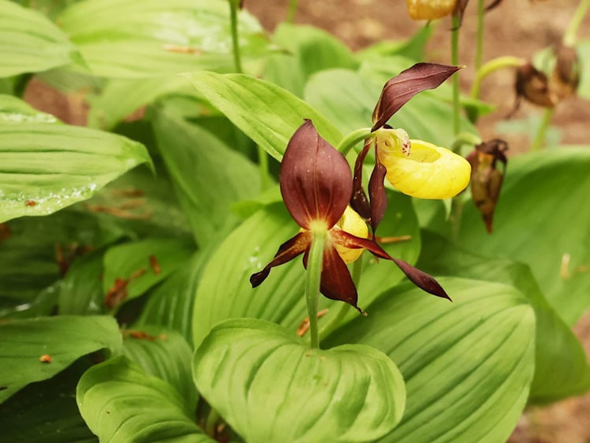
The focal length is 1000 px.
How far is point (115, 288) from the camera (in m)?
0.528
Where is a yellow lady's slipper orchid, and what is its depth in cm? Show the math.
Position in the image: (421, 166)
Edges: (376, 146), (466, 186)
Size in pixels = √((466 - 376)² + (186 - 146)²) = 98 px
Physical size ≈ 3.7 cm
Distance from the camera = focal length × physical size / size in pixels = 1000 × 3.7 / 98 = 37.8 cm
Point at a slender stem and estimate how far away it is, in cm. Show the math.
Position in the image: (455, 77)
Edges: (454, 16), (457, 133)
Size in pixels = √((457 - 454)² + (133 - 16)²) = 117 px
Physical size ≈ 5.9 cm
Distance from the camera = focal length × physical size / size in pixels = 1000 × 5.9 / 117 = 50.4 cm
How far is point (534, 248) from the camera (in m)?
0.561
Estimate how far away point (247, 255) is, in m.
0.472
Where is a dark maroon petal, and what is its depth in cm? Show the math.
Position in the image: (402, 264)
Edges: (334, 229), (450, 297)
Size in pixels = √((450 - 334)² + (297 - 229)²) = 134 px
Physical size ≈ 5.0 cm
Distance from the camera = focal length × physical size / size in pixels = 1000 × 5.0 / 134 = 37.3 cm
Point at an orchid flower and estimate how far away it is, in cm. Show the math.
Position in the image: (327, 218)
Edges: (289, 141), (359, 310)
Size in pixels = √((359 - 289)² + (310 - 141)²) = 183 px
Physical size ≈ 6.7 cm
Distance from the camera = focal length × physical size / size in pixels = 1000 × 6.7 / 183 = 36.6 cm
